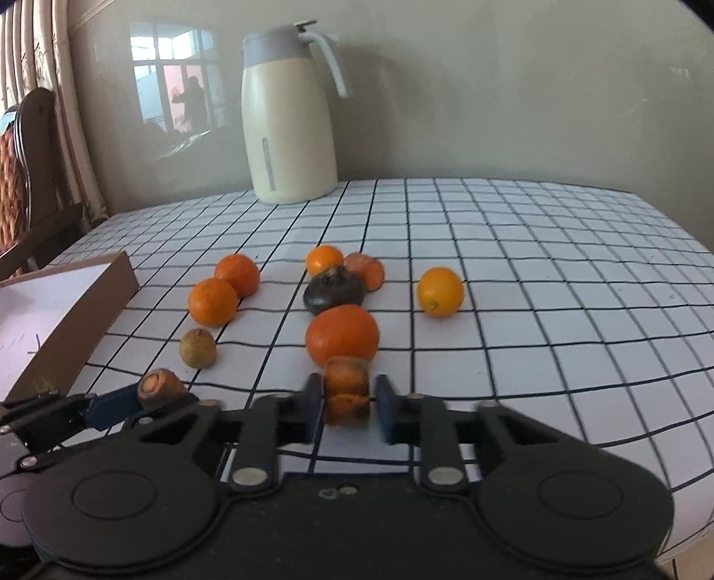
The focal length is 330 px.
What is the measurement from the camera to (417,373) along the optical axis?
0.626 ft

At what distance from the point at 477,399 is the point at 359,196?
362 mm

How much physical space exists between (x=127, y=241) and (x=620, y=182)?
35.60 inches

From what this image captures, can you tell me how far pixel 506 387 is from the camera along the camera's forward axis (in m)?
0.171

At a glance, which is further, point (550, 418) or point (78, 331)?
point (78, 331)

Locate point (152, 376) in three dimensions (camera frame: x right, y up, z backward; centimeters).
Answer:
(-11.5, -4.2, -16.5)

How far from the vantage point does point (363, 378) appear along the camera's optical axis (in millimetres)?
152

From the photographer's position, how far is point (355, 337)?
17.8 cm

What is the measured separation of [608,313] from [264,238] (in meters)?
0.359

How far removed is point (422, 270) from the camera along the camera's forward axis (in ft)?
0.930

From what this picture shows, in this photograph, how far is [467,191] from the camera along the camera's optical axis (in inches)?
17.65

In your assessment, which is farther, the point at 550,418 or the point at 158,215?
the point at 158,215

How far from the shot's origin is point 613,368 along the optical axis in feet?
0.538

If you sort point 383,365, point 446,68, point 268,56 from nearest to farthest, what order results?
point 383,365 → point 268,56 → point 446,68

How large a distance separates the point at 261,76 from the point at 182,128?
0.276 metres

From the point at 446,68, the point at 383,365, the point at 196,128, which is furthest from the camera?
the point at 196,128

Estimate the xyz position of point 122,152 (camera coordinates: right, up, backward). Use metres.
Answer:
(-0.518, 0.342, -0.569)

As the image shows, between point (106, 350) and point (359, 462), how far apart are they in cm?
23.4

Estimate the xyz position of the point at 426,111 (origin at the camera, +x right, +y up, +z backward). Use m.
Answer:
(0.125, 0.318, -0.476)

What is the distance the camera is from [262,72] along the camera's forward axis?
361mm

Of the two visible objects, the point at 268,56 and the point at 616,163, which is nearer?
the point at 268,56

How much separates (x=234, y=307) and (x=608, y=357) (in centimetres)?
27.2

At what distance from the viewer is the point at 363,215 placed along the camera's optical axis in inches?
15.81
